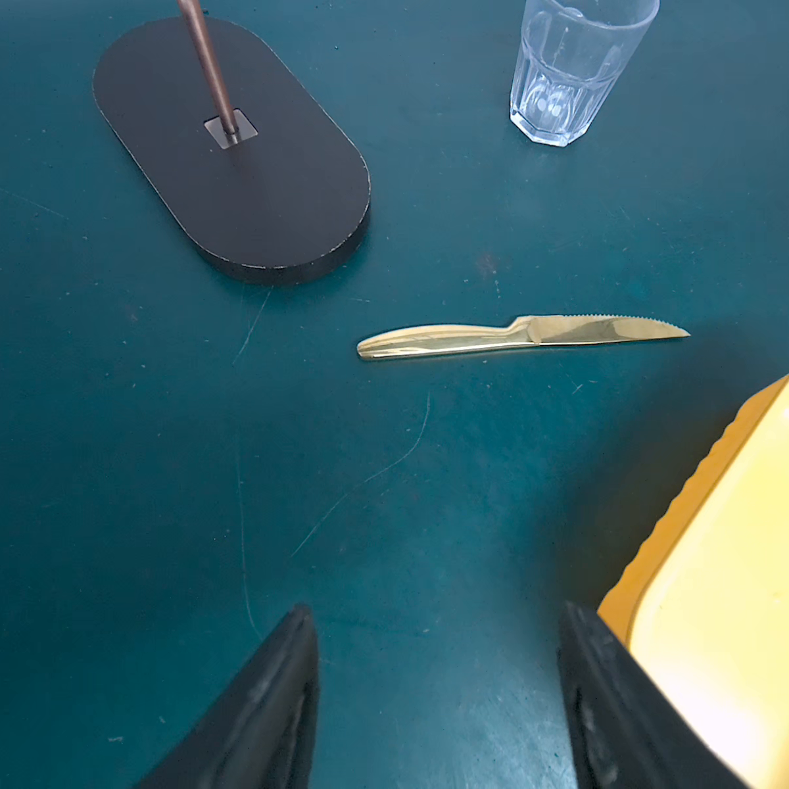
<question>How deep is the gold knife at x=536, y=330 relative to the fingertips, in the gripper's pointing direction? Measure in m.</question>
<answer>Looks like 0.204 m.</answer>
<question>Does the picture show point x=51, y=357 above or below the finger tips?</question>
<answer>Point x=51, y=357 appears above the finger tips in the picture.</answer>
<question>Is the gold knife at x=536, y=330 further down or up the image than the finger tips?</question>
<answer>The gold knife at x=536, y=330 is further up in the image.</answer>
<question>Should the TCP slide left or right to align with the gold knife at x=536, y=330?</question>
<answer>Right.</answer>
